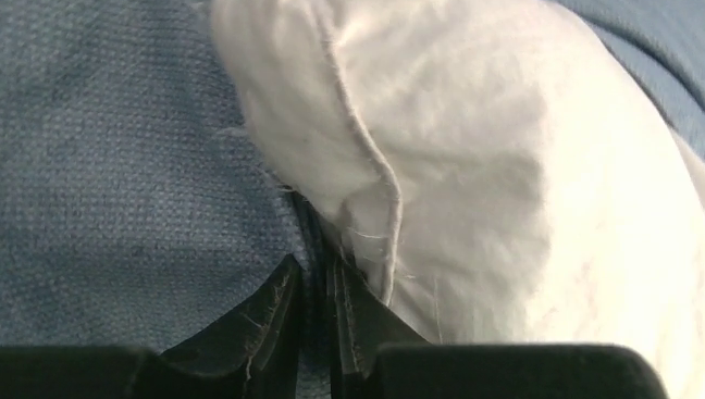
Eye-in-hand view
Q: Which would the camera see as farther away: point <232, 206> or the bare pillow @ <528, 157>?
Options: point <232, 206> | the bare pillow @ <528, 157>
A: point <232, 206>
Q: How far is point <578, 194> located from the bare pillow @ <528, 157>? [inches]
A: 0.7in
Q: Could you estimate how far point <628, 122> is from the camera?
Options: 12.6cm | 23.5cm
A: 12.6cm
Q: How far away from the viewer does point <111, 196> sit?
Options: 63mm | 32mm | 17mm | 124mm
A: 124mm
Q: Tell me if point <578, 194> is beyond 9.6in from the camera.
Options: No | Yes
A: No
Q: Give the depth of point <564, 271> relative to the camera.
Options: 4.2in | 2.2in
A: 4.2in
